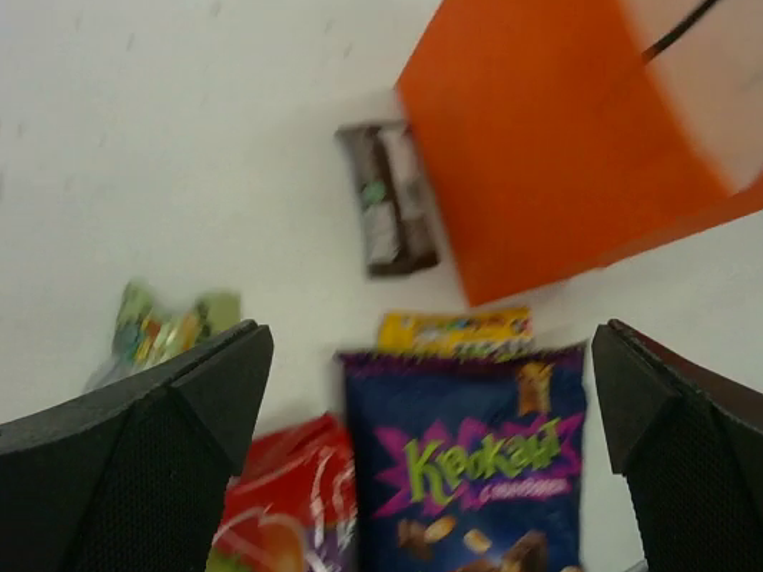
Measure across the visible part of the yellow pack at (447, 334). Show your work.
Actual size: about 12.4 cm
Opposite edges: (378, 337), (531, 332)
Size in pixels = sqrt((531 - 378)^2 + (337 - 332)^2) = 153 px
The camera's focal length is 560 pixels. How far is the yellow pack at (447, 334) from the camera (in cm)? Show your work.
Depth = focal length * actual size / size in pixels = 560 * 12.4 / 153 = 45.4 cm
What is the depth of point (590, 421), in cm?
48.7
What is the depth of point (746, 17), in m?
0.265
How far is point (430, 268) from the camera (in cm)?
46.2
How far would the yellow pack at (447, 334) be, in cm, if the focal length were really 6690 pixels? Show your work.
Depth = focal length * actual size / size in pixels = 6690 * 12.4 / 153 = 542.2 cm
